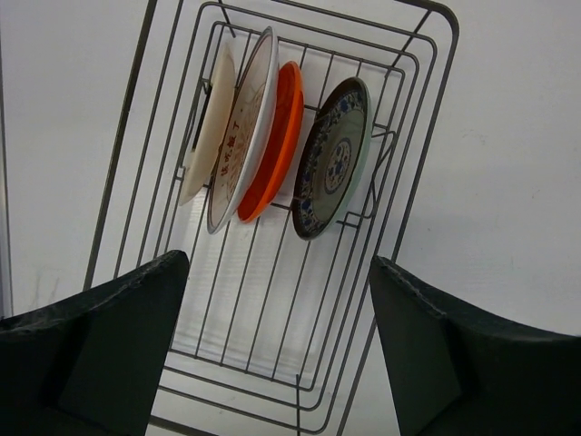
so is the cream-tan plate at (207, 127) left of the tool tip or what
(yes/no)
yes
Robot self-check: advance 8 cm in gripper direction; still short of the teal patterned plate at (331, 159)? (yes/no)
yes
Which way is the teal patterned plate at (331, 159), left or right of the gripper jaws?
right
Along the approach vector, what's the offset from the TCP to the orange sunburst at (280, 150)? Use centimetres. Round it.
13 cm
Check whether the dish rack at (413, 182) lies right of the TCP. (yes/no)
yes
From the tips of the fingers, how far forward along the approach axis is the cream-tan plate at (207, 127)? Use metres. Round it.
0.15 m
